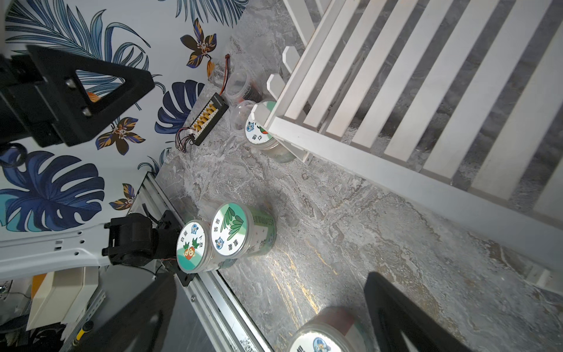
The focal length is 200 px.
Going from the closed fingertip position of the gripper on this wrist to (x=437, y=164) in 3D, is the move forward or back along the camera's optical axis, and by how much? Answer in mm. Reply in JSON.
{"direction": "forward", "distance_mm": 61}

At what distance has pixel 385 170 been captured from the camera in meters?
0.17

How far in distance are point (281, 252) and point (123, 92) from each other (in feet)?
0.99

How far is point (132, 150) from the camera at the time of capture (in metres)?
0.61

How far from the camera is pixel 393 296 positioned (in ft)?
0.25

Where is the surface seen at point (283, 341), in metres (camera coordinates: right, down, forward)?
(0.017, 0.244, 0.304)

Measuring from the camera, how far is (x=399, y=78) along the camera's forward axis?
193mm

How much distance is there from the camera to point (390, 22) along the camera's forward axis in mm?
213

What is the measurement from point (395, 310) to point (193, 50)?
74.8 cm

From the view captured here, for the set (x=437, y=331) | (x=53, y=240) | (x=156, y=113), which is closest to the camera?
(x=437, y=331)

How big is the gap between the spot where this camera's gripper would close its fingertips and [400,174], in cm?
13.1

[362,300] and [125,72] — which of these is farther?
[362,300]

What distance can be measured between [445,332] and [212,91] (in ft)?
2.12

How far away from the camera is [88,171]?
552 mm

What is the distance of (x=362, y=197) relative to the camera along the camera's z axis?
11.91 inches

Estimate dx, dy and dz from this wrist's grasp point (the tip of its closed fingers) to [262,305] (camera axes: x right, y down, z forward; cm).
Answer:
(-1.7, 16.3, 24.3)

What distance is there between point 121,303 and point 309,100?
2.242 feet

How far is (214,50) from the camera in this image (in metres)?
0.67

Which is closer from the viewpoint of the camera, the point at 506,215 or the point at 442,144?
the point at 506,215

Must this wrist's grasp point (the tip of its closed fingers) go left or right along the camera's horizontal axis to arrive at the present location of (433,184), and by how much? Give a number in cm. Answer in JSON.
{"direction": "right", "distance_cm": 11.9}

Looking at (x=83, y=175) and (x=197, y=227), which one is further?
(x=83, y=175)

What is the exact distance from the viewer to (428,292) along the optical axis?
9.32 inches

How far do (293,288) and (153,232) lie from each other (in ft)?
1.05

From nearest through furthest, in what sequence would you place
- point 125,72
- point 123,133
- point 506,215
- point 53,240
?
point 506,215 → point 125,72 → point 53,240 → point 123,133

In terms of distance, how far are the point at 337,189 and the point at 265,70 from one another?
339 mm

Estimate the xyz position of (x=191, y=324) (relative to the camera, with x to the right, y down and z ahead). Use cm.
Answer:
(-16.4, 28.6, 39.7)

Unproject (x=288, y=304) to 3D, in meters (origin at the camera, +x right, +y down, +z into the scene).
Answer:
(0.026, 0.198, 0.316)
